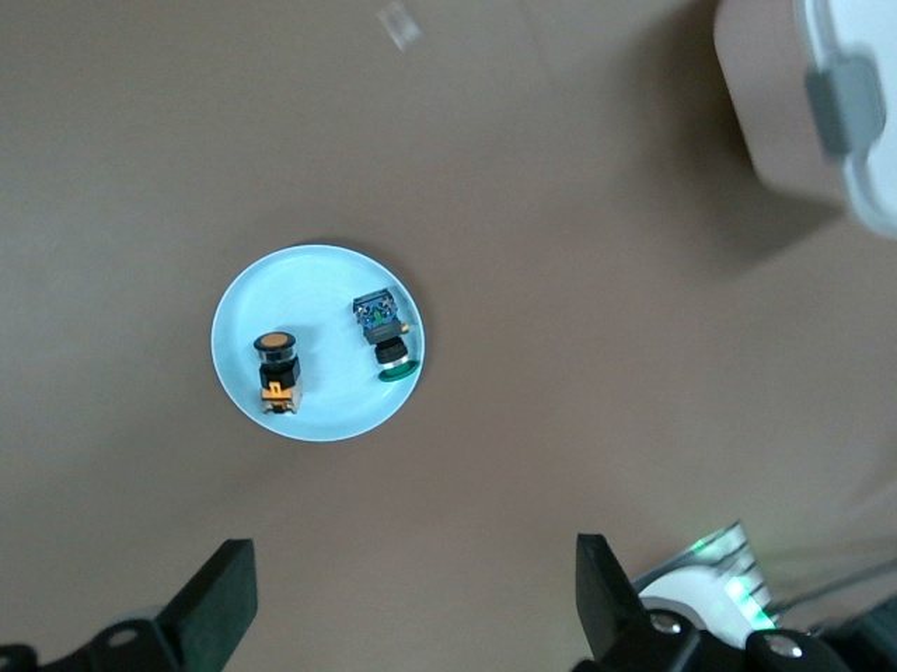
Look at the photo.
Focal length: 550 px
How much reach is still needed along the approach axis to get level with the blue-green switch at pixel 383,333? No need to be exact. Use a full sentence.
The approach-axis offset between the TCP and the blue-green switch at pixel 383,333 is 12 inches.
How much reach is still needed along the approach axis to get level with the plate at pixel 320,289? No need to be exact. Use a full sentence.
The approach-axis offset between the TCP and the plate at pixel 320,289 is 13 inches.
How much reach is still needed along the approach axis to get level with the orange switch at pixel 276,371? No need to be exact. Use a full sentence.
The approach-axis offset between the TCP and the orange switch at pixel 276,371 is 12 inches.
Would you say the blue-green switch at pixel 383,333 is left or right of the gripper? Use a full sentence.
The blue-green switch at pixel 383,333 lies to the gripper's left.
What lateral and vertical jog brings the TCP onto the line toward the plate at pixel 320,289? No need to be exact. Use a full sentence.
Lining the jaws up with the plate at pixel 320,289 requires a translation of 4 inches left and 3 inches up.
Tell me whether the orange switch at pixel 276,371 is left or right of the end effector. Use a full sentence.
From the hand's current position, the orange switch at pixel 276,371 is to the left.
